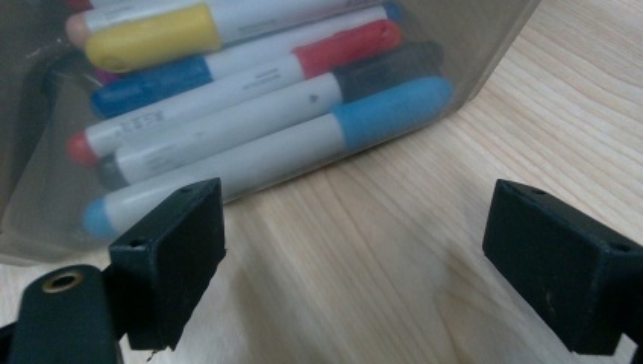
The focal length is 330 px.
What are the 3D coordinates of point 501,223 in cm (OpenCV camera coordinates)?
(4.7, 1.1, 8.5)

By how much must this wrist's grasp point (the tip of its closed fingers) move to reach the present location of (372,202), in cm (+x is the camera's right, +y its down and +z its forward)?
(1.0, 0.1, 0.8)

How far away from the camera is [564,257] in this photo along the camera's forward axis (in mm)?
67

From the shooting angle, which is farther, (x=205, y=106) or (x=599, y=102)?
(x=599, y=102)

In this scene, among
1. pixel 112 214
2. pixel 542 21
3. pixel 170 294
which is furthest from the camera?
pixel 542 21

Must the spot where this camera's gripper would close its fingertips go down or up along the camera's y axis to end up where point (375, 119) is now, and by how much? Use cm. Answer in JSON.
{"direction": "up", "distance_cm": 3.0}

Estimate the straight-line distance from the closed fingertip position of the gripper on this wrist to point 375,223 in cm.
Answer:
1.4

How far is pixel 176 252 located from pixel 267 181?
5.6 cm

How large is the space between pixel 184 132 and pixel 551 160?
135mm

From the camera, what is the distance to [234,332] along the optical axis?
10.0 centimetres

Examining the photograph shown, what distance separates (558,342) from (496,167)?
6.0 cm

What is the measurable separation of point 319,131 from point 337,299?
0.057 metres

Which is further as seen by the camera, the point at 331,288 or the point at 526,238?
the point at 331,288

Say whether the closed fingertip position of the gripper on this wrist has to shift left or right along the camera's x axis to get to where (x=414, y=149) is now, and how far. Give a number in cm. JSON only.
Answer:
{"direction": "right", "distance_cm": 2.8}

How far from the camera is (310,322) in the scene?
10.1cm

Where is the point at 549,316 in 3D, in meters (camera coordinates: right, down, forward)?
(0.050, 0.030, 0.072)

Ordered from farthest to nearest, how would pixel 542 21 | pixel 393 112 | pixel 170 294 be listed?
pixel 542 21, pixel 393 112, pixel 170 294

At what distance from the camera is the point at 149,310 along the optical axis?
0.207ft

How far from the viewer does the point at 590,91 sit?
0.141 meters

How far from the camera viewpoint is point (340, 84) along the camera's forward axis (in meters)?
0.120

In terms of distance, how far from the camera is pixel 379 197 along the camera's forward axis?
122 mm

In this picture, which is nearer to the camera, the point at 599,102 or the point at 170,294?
the point at 170,294

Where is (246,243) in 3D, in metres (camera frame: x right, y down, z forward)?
(-0.026, 0.021, 0.114)

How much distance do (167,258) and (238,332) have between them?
47 mm

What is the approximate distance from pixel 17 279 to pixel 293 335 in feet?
0.275

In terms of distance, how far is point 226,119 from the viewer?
0.370ft

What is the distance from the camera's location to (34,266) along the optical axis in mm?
100
